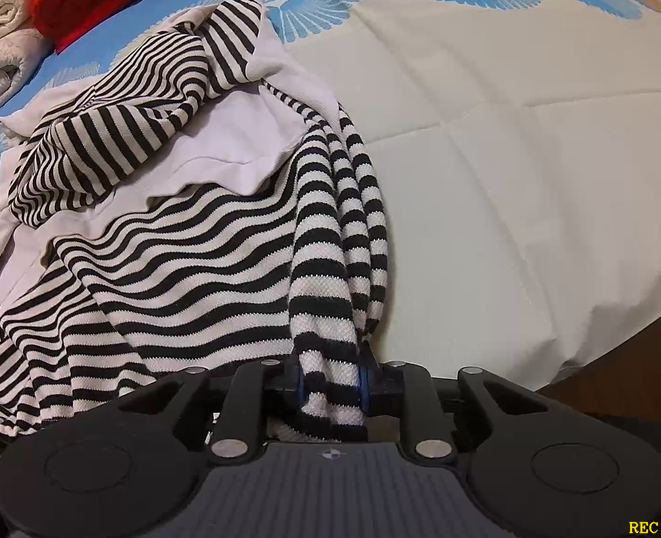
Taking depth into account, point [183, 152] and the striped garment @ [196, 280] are 12.7cm apart.
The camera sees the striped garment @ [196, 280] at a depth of 19.6cm.
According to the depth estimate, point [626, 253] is 17.3cm from the camera.
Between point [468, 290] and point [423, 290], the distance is 2.6cm.
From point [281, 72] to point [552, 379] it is 30.7cm.
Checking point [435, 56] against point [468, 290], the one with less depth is point [468, 290].
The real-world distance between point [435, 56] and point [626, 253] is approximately 24.3cm.
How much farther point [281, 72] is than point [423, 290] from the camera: 7.4cm.
